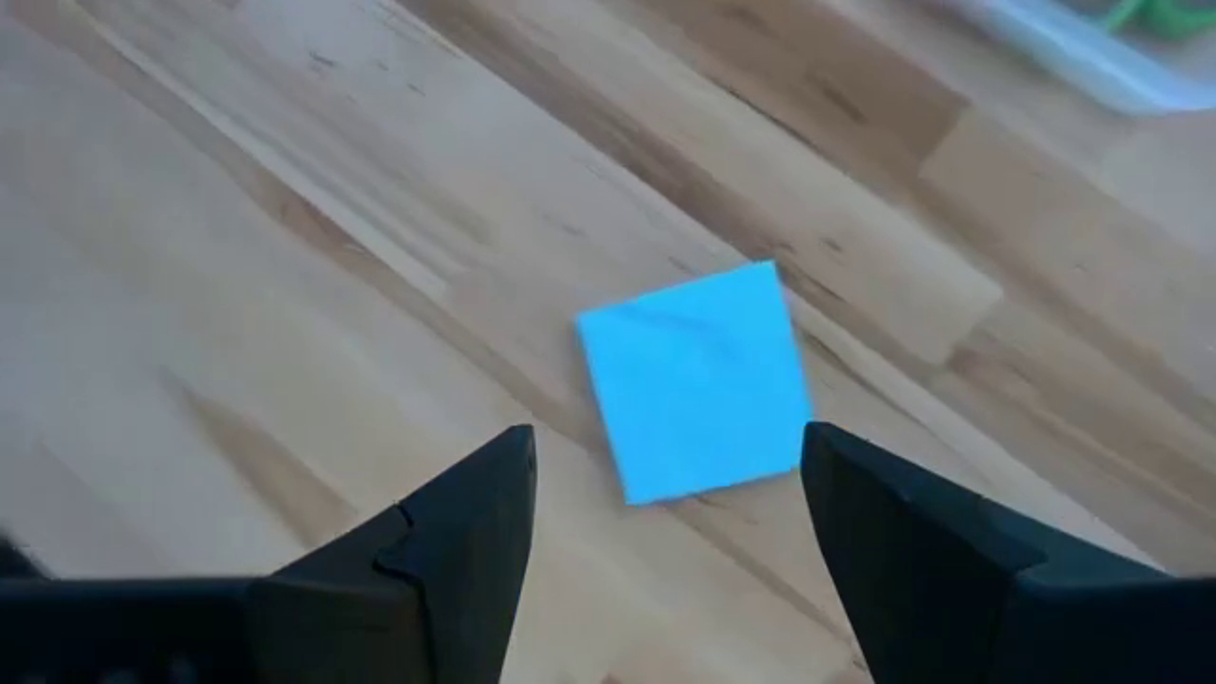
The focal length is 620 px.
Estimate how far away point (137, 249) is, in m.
0.278
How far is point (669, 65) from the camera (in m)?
0.230
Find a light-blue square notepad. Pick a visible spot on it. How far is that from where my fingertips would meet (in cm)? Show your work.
Where the fingertips would meet: at (677, 449), depth ≈ 10.9 cm
Light-blue square notepad: at (690, 348), depth ≈ 23.0 cm
Forward = object depth - fingertip depth = 23.0 - 10.9 = 12.1 cm
Right of the fingertips ≈ 1.7 cm
Down from the fingertips ≈ -1.7 cm
Distance = √(forward² + right² + down²) = √(12.1² + 1.7² + (-1.7)²) = 12.3 cm
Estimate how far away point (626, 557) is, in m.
0.243
